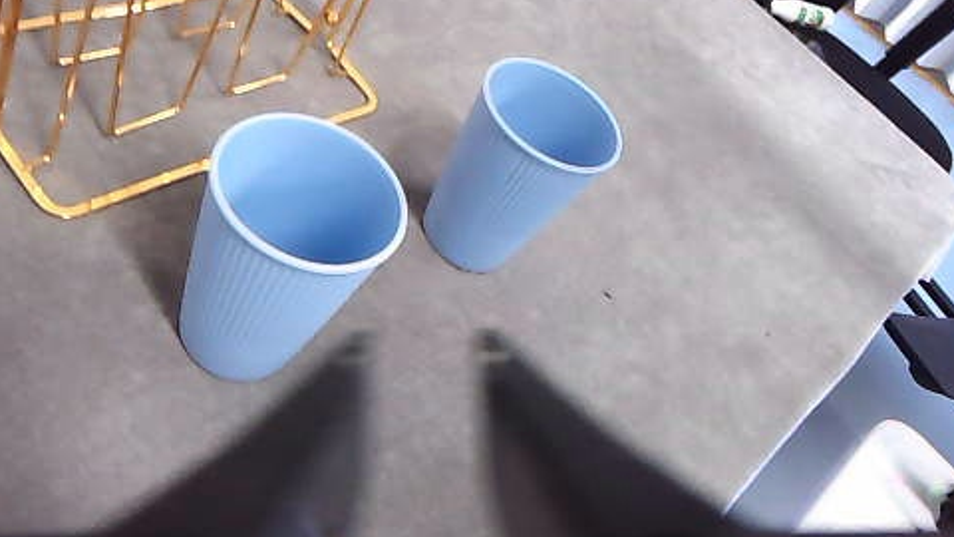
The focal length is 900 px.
1. What forward distance along the gripper's pointing direction separates the fingertips from the pale blue ribbed cup located at x=301, y=217? In metres, please.
0.271
2. Does the pale blue ribbed cup located at x=301, y=217 appear on the left or right relative to the tool tip?
left
